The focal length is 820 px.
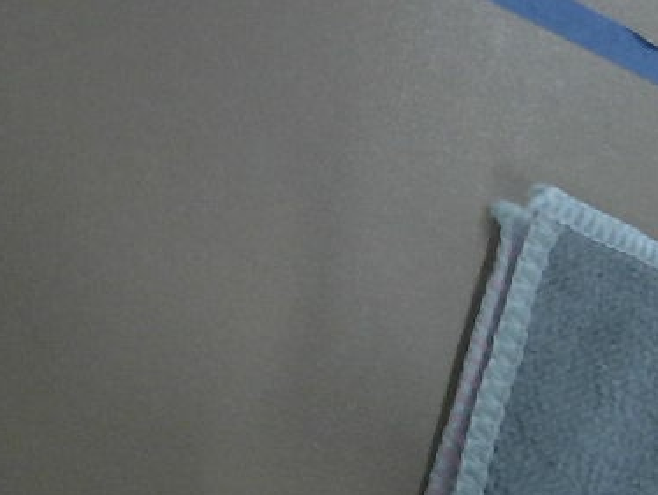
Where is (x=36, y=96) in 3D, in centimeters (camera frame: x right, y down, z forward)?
(-5.1, -2.6, 15.0)

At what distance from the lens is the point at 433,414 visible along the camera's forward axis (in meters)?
0.163

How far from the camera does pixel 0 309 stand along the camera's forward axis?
0.144 meters

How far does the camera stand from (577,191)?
17.9cm

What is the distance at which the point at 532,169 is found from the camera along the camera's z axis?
6.97 inches

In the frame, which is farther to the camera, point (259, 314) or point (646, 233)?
point (646, 233)

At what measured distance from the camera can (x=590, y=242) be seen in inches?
6.95

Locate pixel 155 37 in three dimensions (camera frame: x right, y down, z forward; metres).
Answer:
(-0.032, -0.039, 0.158)

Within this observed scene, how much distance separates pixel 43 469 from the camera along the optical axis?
0.466ft

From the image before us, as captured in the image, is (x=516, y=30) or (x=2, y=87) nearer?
(x=2, y=87)

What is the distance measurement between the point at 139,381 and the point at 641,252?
11.1 cm

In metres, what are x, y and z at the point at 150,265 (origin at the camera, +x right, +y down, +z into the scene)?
(-0.032, 0.003, 0.152)

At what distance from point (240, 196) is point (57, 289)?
36mm

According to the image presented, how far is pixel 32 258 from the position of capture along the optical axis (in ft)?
0.481

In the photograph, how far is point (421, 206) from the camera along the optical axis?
0.553ft

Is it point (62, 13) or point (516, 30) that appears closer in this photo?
point (62, 13)

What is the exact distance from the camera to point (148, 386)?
149mm

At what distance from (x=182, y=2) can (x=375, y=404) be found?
85mm

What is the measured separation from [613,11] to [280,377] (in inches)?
4.57

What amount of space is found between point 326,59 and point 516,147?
45 millimetres

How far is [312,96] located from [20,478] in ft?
0.286
